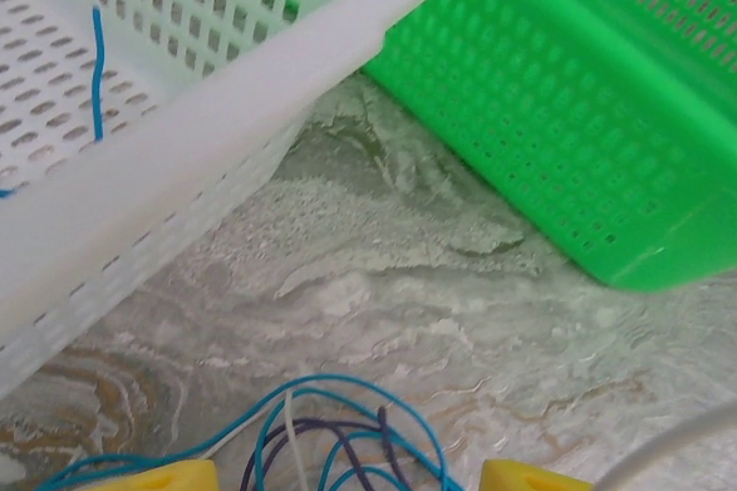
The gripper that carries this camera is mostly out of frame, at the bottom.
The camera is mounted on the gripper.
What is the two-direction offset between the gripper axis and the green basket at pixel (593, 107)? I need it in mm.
Move 81 mm right and 60 mm up.
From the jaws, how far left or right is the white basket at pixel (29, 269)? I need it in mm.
From here, 44 mm left.
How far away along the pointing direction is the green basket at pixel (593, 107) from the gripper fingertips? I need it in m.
Around 0.105 m to go.
